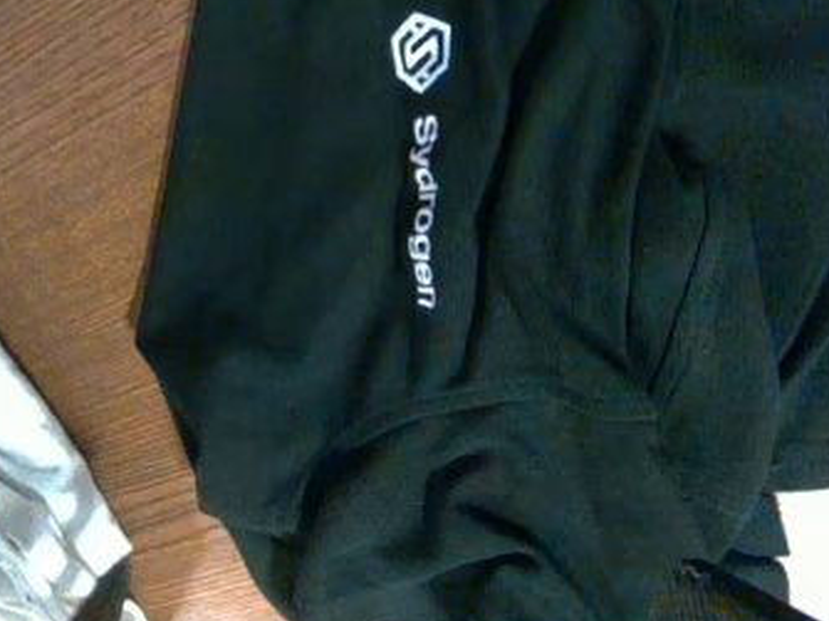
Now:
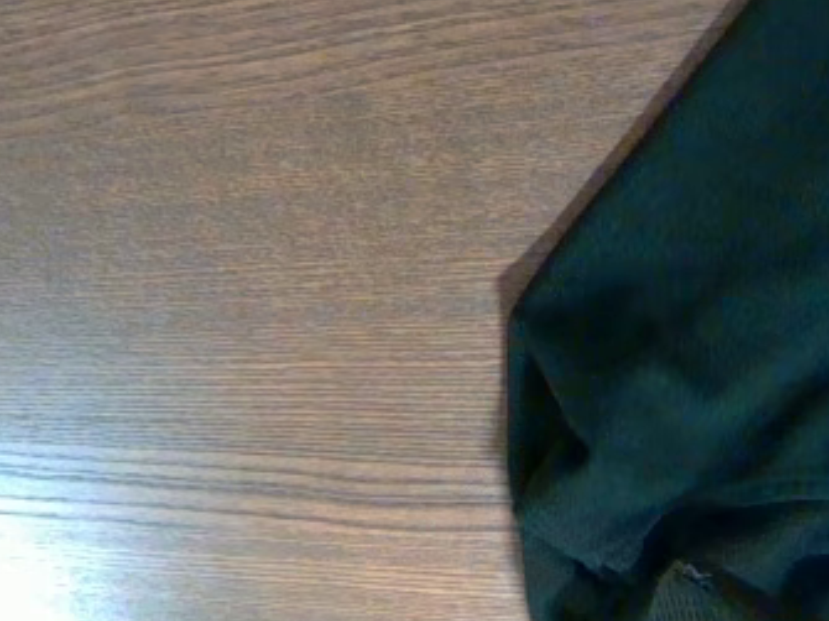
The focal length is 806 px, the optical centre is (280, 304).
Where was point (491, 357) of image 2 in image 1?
[150, 382]
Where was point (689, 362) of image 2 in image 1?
[268, 338]
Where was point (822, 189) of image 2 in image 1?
[305, 164]
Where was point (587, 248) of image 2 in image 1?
[168, 270]
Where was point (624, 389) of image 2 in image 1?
[222, 378]
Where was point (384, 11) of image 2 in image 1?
out of view
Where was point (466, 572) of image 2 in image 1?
[215, 571]
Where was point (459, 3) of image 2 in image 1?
[7, 112]
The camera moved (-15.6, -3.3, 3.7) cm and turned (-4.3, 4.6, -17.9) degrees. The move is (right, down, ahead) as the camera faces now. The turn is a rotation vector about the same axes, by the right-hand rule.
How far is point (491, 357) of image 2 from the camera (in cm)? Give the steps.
Same point in image 1: (150, 382)
Lens distortion: small
With the camera's turn undone = (150, 382) rotated by (4.3, -4.6, 17.9) degrees = (75, 269)
Parallax in x = 75 - 491 = -416 px
Pixels from centre = 75 - 280 = -205 px
Depth = (focal length * move right - pixels from centre * move ahead) / parallax = (806 * (-15.6) - (-205) * 3.7) / (-416) = (-12573.6 - (-758.5)) / (-416) = -11815.1 / (-416) = 28.4 cm
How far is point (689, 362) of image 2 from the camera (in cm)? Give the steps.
Same point in image 1: (268, 338)
Lens distortion: small
With the camera's turn undone = (268, 338) rotated by (4.3, -4.6, 17.9) degrees = (204, 263)
Parallax in x = 204 - 689 = -485 px
Pixels from centre = 204 - 280 = -76 px
Depth = (focal length * move right - pixels from centre * move ahead) / parallax = (806 * (-15.6) - (-76) * 3.7) / (-485) = (-12573.6 - (-281.2)) / (-485) = -12292.4 / (-485) = 25.3 cm
